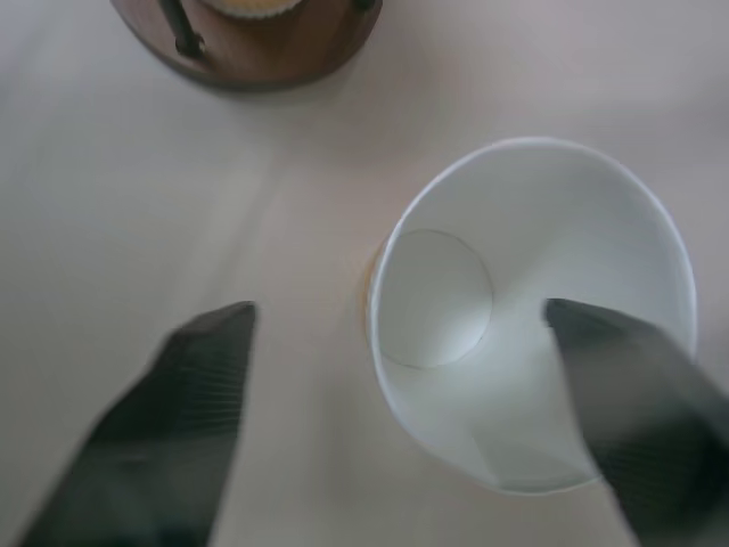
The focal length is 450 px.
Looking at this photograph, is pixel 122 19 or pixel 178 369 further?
pixel 122 19

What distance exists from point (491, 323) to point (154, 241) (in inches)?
5.24

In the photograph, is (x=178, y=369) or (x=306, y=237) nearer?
(x=178, y=369)

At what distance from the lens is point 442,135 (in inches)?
7.22

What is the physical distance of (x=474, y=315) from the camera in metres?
0.182

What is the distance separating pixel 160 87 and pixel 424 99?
101mm

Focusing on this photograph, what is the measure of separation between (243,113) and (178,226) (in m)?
0.049

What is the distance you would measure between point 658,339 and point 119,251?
0.162m

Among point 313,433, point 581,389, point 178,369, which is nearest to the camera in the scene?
point 178,369

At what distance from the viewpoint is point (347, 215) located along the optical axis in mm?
176

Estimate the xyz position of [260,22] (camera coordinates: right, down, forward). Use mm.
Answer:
(-36, -92, 164)

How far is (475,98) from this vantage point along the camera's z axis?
18.6cm

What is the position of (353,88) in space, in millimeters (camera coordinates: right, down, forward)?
(-2, -73, 177)

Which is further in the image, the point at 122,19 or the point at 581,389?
the point at 122,19

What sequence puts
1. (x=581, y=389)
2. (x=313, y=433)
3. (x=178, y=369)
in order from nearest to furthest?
(x=178, y=369)
(x=581, y=389)
(x=313, y=433)

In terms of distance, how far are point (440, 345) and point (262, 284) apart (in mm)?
73

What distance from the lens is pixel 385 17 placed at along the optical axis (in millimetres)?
180

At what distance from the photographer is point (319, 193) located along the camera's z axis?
17.4cm

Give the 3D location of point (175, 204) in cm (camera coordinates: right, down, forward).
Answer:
(-6.7, -2.5, 16.4)

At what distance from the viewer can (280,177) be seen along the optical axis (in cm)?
17.2

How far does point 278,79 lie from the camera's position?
0.166m

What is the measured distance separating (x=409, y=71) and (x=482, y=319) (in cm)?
10.5

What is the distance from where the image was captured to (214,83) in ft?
0.543
